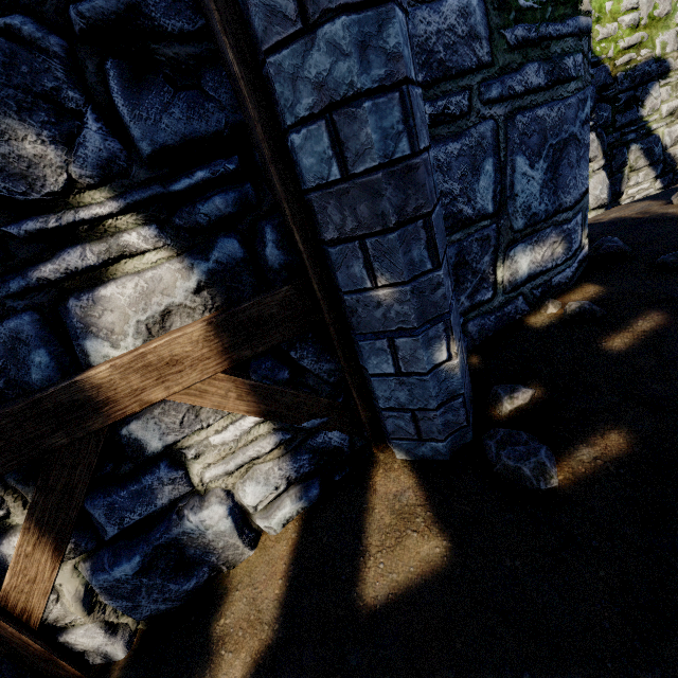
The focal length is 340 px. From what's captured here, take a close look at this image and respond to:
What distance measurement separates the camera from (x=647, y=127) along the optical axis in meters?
5.62

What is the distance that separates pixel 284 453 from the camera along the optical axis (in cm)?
208

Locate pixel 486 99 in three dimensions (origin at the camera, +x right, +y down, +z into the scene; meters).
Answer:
(0.90, -1.46, 2.06)

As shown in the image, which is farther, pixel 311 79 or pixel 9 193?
pixel 9 193

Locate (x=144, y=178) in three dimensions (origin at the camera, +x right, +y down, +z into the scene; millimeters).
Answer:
(-853, -704, 1487)

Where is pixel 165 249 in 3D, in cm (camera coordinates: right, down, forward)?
(-82, -43, 161)

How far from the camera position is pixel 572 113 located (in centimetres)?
236

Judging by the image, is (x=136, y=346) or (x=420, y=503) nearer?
(x=136, y=346)

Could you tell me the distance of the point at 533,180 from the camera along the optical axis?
2396 mm

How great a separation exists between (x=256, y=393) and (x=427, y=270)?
111 centimetres

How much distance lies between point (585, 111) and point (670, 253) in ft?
4.23

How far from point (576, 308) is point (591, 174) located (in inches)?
169

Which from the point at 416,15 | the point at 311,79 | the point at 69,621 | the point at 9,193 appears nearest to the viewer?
the point at 311,79

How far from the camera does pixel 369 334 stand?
1826 mm

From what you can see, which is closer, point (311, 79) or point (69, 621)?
point (311, 79)

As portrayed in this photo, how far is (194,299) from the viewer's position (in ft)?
5.52

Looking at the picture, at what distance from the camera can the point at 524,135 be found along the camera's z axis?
2250mm

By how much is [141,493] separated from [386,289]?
1.71 metres

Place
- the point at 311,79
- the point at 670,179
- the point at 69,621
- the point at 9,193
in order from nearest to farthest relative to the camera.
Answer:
the point at 311,79, the point at 9,193, the point at 69,621, the point at 670,179

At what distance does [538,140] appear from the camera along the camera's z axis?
7.57 feet

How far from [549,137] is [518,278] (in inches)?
38.0

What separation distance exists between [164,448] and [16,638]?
47.0 inches

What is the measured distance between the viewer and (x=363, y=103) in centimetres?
123
